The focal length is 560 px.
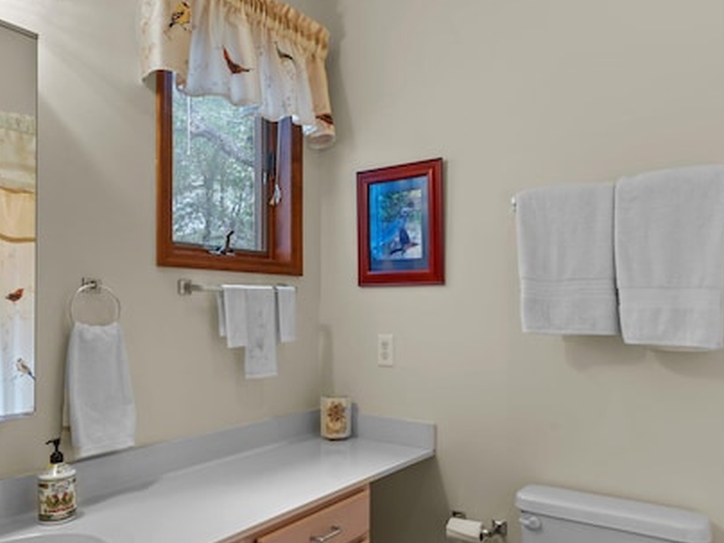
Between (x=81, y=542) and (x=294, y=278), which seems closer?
(x=81, y=542)

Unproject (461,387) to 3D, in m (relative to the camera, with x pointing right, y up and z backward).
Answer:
(0.35, -0.41, -1.92)

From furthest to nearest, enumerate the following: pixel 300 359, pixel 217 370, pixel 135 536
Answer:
pixel 300 359
pixel 217 370
pixel 135 536

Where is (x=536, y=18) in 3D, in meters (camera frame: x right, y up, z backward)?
(0.56, 0.80, -1.85)

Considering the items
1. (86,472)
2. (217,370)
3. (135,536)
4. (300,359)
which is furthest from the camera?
(300,359)

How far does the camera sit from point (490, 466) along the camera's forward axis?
184cm

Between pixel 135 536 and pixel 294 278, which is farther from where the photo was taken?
pixel 294 278

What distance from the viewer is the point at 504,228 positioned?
1.87 meters

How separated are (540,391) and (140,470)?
1247 mm

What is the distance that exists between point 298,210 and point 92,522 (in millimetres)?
1285

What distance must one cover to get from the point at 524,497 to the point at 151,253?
134cm

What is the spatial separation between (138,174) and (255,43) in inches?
25.9

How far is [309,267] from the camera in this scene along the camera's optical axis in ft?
7.36

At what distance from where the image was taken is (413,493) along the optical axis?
203cm

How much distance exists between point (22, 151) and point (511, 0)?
154 cm

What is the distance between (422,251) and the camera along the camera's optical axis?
6.67ft

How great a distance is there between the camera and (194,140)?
6.31ft

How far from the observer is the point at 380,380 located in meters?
2.11

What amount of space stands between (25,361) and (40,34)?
32.7 inches

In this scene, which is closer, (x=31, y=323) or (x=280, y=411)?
(x=31, y=323)

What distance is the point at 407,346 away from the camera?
204 centimetres

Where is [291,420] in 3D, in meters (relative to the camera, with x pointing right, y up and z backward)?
(-0.27, -0.57, -2.09)

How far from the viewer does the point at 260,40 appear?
2009 mm
